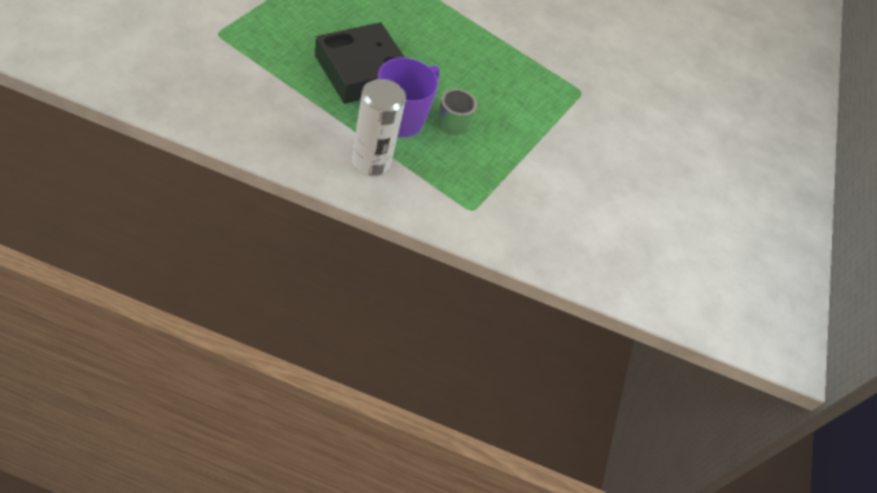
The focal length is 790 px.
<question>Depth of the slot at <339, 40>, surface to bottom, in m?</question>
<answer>0.012 m</answer>
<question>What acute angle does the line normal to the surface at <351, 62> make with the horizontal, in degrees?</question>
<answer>90 deg</answer>
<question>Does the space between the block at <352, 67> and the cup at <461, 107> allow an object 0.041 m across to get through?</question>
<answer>yes</answer>
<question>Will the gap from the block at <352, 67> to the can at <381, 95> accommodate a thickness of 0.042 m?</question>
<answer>yes</answer>
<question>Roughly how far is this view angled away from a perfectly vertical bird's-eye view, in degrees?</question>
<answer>35 deg</answer>
